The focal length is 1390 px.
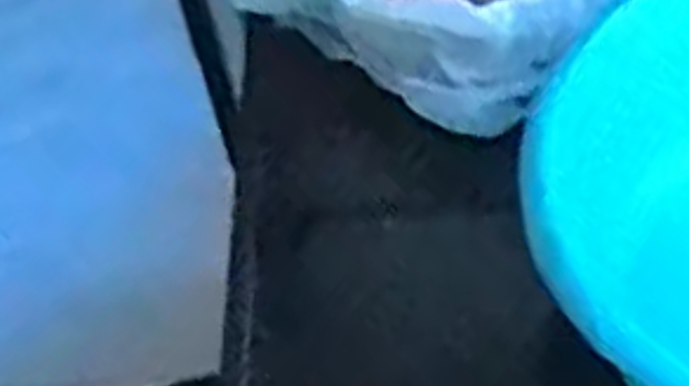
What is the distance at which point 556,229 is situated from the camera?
2.235ft

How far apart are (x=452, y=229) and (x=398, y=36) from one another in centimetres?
13.5

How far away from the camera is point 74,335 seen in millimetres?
1950

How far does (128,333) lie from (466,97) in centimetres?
121.9

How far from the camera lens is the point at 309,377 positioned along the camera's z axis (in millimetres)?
769

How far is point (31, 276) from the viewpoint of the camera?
199.1cm

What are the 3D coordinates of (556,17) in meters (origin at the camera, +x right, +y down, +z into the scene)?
(0.123, -0.102, 0.801)

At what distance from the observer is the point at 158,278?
194.3 cm

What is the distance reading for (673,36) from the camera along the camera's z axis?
70.9 centimetres

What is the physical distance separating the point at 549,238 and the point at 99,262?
55.24 inches

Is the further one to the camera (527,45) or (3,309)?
(3,309)

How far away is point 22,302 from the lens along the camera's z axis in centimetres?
195.8

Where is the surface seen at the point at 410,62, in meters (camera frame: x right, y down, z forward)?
(0.039, -0.077, 0.818)

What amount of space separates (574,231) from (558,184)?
26 mm

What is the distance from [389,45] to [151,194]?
4.098 ft

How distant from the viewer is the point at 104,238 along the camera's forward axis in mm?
2014

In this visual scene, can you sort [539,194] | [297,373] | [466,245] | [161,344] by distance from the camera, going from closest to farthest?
[539,194], [297,373], [466,245], [161,344]

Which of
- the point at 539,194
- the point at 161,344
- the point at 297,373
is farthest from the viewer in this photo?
the point at 161,344

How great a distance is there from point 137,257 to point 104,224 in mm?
90

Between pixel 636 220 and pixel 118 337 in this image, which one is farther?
pixel 118 337

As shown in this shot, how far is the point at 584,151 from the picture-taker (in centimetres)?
70.7

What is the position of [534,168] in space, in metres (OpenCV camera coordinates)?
(0.094, -0.012, 0.688)

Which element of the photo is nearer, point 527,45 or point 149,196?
point 527,45
